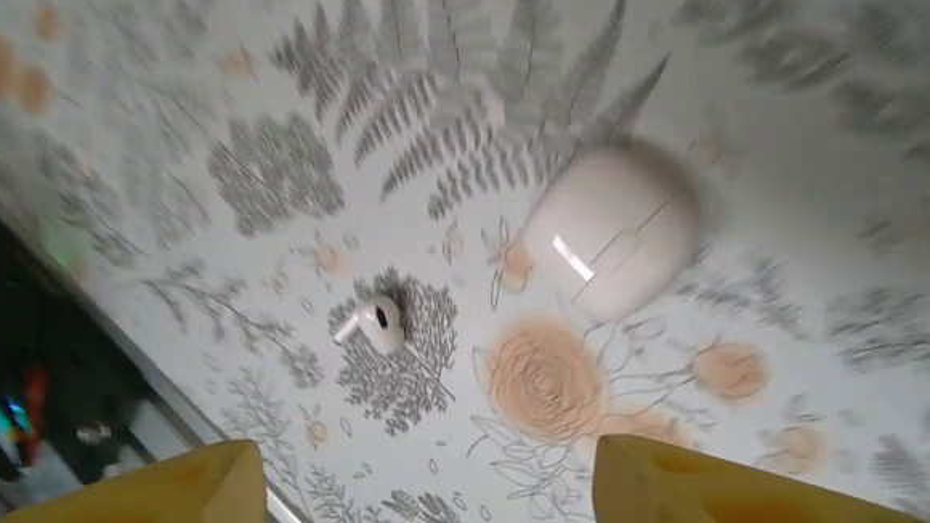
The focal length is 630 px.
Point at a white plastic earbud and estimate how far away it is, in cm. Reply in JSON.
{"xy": [376, 316], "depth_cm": 22.7}
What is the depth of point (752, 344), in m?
0.182
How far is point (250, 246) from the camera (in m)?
0.274
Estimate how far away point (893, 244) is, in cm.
16.6
